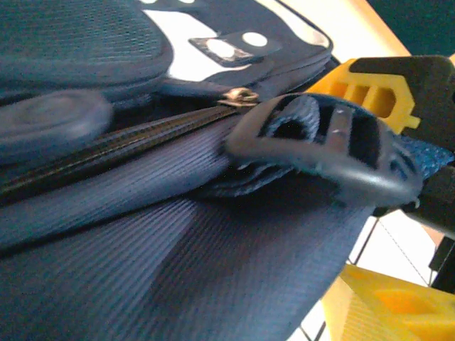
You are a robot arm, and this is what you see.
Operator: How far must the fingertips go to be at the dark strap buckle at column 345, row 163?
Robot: 2.2 in
